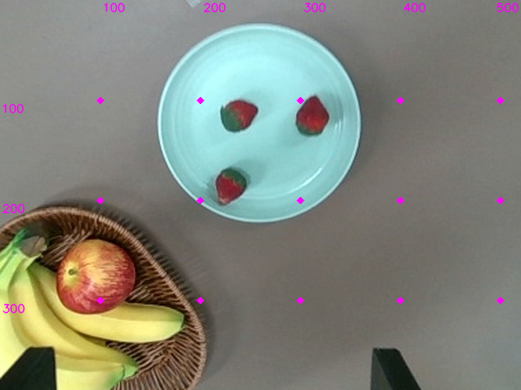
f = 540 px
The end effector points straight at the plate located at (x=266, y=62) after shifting 1 inch to the right and 5 inches up.
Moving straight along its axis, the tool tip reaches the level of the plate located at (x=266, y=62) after 15 inches.
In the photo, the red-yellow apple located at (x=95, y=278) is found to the left of the gripper.
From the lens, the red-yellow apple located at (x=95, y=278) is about 20 inches away.
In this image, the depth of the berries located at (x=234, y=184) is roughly 21 inches.
